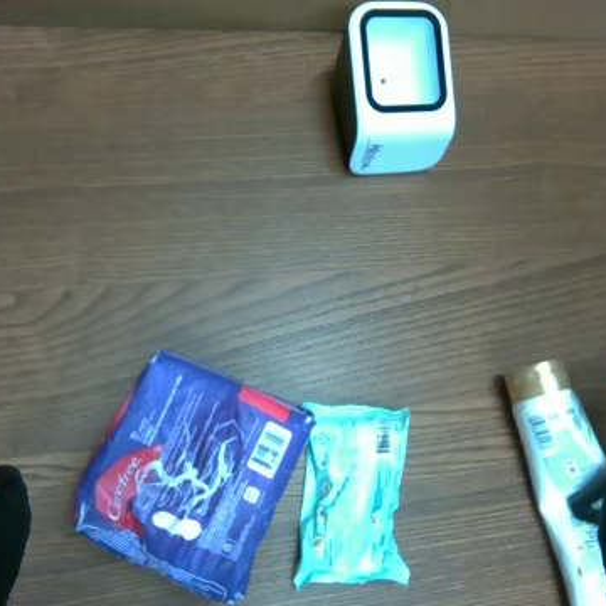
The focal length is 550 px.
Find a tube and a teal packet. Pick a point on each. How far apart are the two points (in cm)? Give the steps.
Tube: at (563, 451), depth: about 41.3 cm
Teal packet: at (357, 446), depth: about 40.1 cm
Difference across the image: about 15.7 cm
Depth difference = 41.3 - 40.1 = 1.2 cm
Distance = sqrt(difference across the image^2 + depth difference^2) = sqrt(15.7^2 + 1.2^2) = 15.7 cm
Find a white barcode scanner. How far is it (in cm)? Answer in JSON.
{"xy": [394, 61], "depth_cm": 44.9}
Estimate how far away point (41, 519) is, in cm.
37.4
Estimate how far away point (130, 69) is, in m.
0.492
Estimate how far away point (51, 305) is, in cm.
41.8
